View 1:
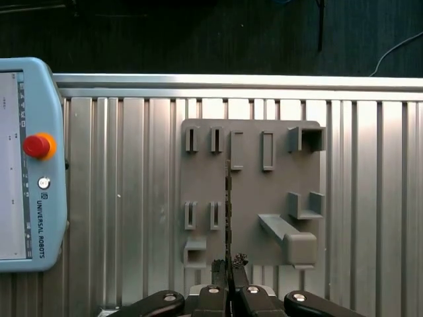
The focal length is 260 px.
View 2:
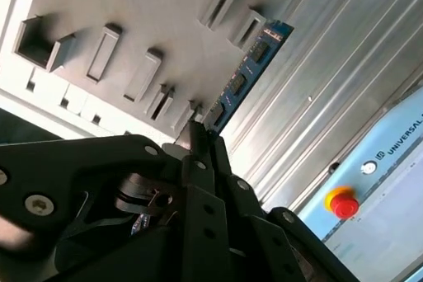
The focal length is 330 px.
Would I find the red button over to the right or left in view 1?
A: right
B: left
B

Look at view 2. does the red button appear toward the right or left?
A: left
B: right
B

